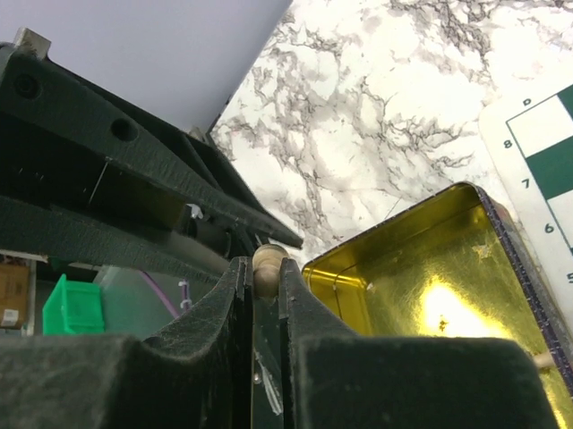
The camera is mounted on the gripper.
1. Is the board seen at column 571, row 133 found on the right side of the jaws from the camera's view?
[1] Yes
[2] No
[1]
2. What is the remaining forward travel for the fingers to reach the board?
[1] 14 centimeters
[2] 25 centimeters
[1]
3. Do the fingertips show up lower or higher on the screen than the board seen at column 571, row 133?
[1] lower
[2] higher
[1]
